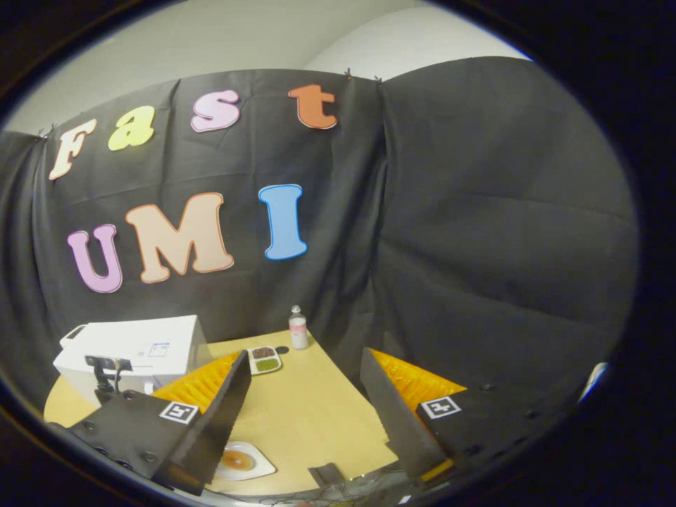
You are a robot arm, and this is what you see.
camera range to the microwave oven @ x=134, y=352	30.4cm.
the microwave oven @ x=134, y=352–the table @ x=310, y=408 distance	47.0cm.
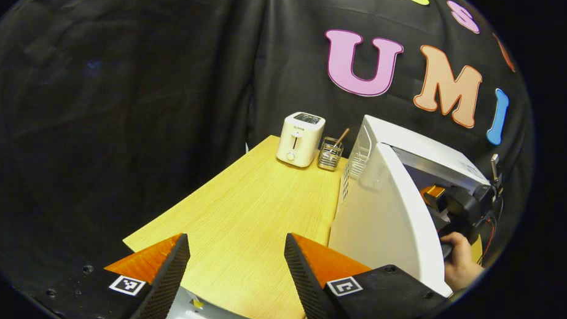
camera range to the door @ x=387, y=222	19.9cm.
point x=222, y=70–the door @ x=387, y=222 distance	75.0cm.
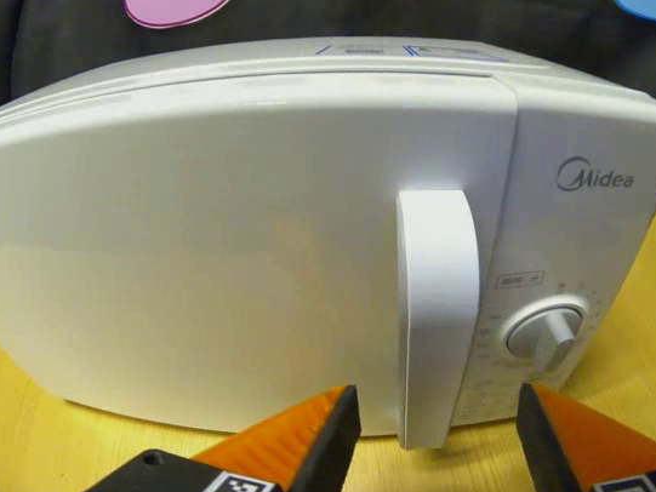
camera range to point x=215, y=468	7.8cm.
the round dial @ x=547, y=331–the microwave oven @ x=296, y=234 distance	11.0cm.
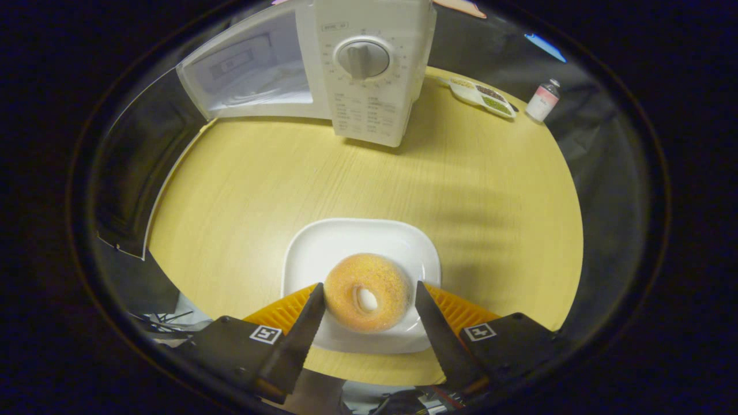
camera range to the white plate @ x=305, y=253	16.1cm.
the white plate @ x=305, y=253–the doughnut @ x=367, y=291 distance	6.9cm.
